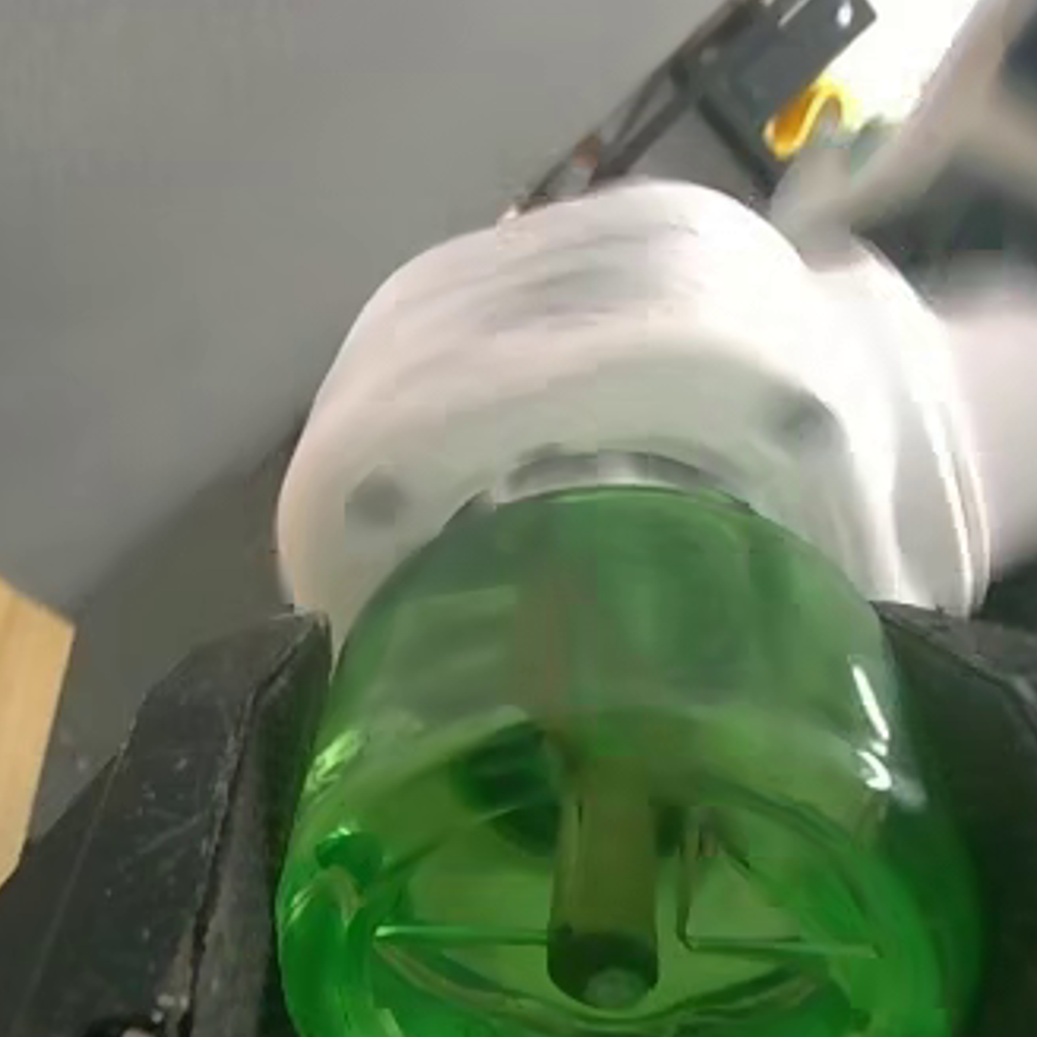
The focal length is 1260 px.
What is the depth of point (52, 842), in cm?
6.8
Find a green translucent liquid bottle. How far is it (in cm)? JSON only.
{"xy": [627, 893], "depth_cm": 7.6}
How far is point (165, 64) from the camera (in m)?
0.73
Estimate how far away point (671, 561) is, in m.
0.09
